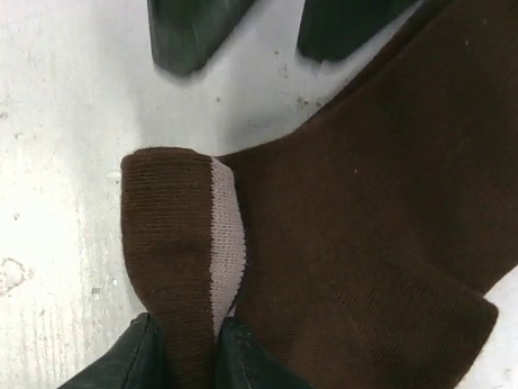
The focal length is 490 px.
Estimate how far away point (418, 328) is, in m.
0.15
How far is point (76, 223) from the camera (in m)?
0.16
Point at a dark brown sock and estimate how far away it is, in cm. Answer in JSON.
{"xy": [503, 117], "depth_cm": 16.0}
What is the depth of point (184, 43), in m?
0.10
